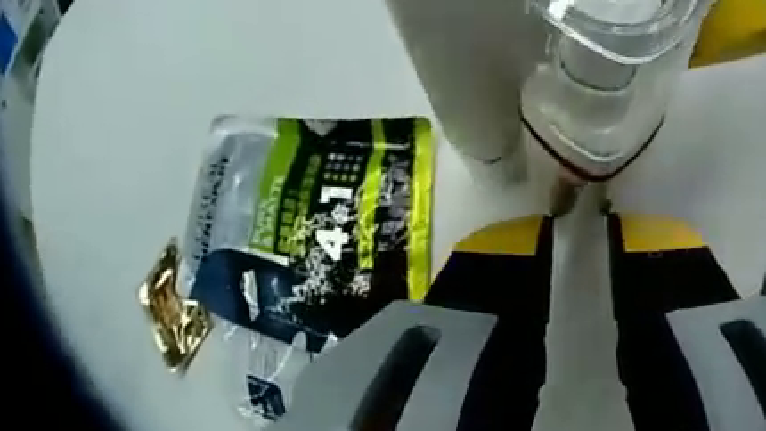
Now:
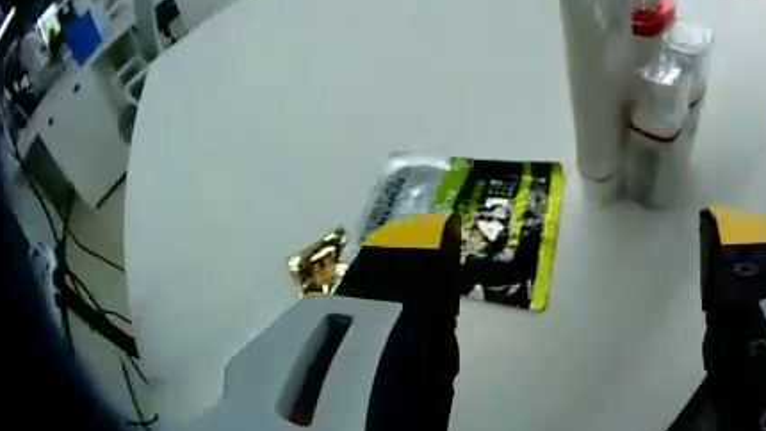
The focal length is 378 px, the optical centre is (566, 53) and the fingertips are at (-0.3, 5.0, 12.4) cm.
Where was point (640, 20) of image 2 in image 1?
out of view
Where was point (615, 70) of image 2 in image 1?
out of view
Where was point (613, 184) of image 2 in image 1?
[512, 164]
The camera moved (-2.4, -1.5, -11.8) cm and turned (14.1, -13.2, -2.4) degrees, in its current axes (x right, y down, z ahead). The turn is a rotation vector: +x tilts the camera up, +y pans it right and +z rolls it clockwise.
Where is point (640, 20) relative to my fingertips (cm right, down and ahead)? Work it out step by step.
In image 1: out of view, so can't triangulate
Depth by eye ≈ 21.1 cm
Right of the camera = (x − centre x) × depth ÷ focal length = (640 − 566) × 21.1 ÷ 378 = 4.1 cm
Down from the camera = (y − centre y) × depth ÷ focal length = (20 − 53) × 21.1 ÷ 378 = -1.8 cm
From the fingertips = (right, down, depth) − fingertips = (4.1, -1.8, 21.1) − (-0.3, 5.0, 12.4) = (4.4, -6.8, 8.7) cm
Would the fingertips close on that exact spot? no
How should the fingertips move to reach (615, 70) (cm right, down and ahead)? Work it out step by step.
In image 1: out of view, so can't triangulate
Depth by eye ≈ 18.8 cm
Right of the camera = (x − centre x) × depth ÷ focal length = (615 − 566) × 18.8 ÷ 378 = 2.4 cm
Down from the camera = (y − centre y) × depth ÷ focal length = (70 − 53) × 18.8 ÷ 378 = 0.8 cm
From the fingertips = (right, down, depth) − fingertips = (2.4, 0.8, 18.8) − (-0.3, 5.0, 12.4) = (2.7, -4.2, 6.4) cm
Would the fingertips close on that exact spot? no
